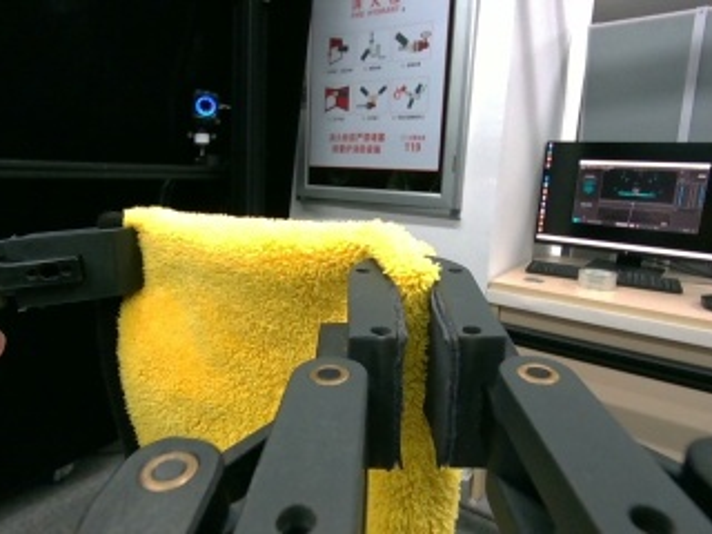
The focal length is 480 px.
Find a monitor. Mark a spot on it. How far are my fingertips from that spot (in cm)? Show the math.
Where the fingertips would meet: at (402, 303), depth ≈ 11.2 cm
Monitor: at (641, 201), depth ≈ 151.1 cm
Forward = object depth − fingertip depth = 151.1 − 11.2 = 139.9 cm
Right of the fingertips ≈ 86.9 cm
Down from the fingertips ≈ -21.9 cm
Distance = √(forward² + right² + down²) = √(139.9² + 86.9² + (-21.9)²) = 166.1 cm
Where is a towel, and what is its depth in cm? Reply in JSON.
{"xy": [239, 297], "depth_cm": 14.7}
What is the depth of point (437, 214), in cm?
148.3
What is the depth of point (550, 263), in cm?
157.5
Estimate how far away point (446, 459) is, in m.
0.080
